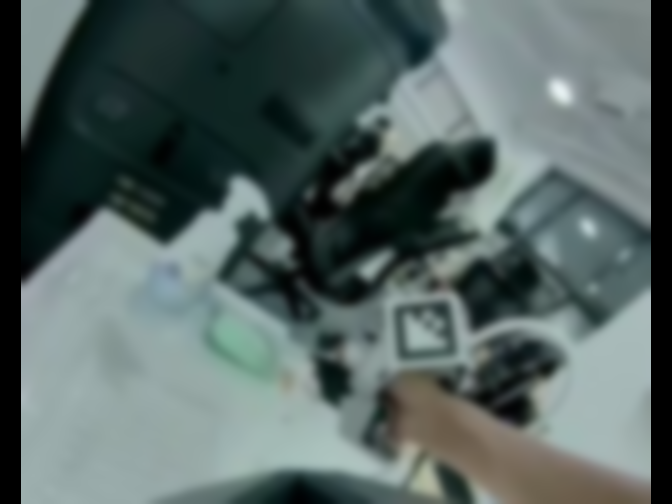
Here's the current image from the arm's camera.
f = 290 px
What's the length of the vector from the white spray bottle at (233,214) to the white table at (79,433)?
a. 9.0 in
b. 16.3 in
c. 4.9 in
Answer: a. 9.0 in
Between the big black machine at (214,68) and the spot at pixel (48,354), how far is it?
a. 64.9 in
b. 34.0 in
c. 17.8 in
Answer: c. 17.8 in
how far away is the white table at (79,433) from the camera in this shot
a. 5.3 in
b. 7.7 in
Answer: a. 5.3 in
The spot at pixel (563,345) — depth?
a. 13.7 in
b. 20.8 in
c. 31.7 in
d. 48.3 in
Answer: a. 13.7 in
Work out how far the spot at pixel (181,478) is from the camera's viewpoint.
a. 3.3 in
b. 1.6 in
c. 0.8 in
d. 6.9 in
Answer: d. 6.9 in
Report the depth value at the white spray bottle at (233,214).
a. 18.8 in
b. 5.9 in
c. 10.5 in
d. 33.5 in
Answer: c. 10.5 in
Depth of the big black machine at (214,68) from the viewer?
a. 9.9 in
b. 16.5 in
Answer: b. 16.5 in
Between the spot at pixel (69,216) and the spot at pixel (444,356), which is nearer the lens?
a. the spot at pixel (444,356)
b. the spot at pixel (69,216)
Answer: a. the spot at pixel (444,356)
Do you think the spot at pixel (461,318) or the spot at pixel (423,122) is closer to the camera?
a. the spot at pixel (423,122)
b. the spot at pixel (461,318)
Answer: b. the spot at pixel (461,318)
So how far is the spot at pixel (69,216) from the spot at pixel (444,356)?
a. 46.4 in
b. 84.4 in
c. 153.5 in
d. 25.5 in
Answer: d. 25.5 in
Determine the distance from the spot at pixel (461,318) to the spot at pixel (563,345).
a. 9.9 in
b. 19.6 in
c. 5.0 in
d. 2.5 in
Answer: a. 9.9 in
